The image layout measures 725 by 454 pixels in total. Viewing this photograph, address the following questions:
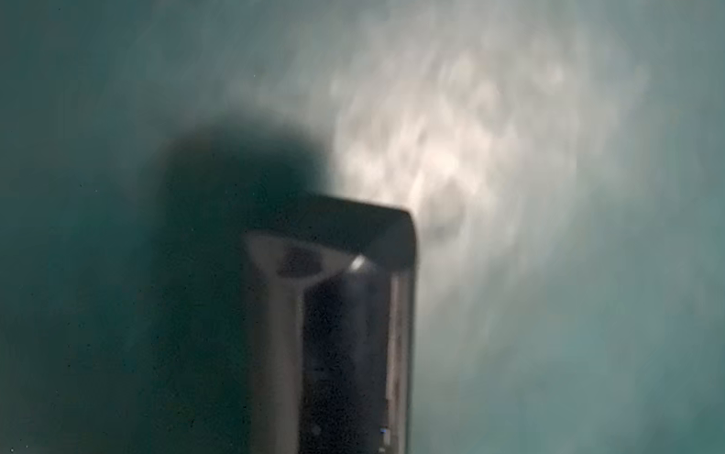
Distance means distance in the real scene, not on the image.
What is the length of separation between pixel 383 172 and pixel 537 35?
0.094 feet

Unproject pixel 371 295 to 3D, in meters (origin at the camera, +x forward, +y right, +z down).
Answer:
(0.070, 0.001, 0.007)

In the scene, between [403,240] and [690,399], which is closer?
[403,240]

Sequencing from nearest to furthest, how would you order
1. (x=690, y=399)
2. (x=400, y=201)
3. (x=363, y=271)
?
(x=363, y=271) → (x=400, y=201) → (x=690, y=399)

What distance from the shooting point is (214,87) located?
79mm

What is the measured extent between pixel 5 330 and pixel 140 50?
0.040 meters

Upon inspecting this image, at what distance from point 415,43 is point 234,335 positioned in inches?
1.84

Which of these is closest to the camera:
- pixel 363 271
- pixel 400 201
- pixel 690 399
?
pixel 363 271

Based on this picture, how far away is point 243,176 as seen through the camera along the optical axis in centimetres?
8.4

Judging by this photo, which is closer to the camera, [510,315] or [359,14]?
[359,14]

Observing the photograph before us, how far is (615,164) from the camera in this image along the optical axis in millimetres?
100

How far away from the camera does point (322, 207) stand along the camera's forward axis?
0.078m

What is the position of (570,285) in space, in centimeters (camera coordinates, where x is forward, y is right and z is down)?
(10.5, 3.4, 0.9)

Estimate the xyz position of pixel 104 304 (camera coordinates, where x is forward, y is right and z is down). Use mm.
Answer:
(84, -36, 10)

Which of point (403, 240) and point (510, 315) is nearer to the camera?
point (403, 240)

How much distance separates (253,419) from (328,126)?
0.038 meters

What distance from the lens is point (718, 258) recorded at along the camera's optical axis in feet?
0.366

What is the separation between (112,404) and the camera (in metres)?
0.088

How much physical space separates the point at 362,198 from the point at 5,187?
1.85 inches

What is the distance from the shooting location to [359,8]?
0.081 m

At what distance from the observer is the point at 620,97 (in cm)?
9.6

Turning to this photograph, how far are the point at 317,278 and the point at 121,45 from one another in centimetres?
3.6

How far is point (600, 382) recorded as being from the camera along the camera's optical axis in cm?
11.3
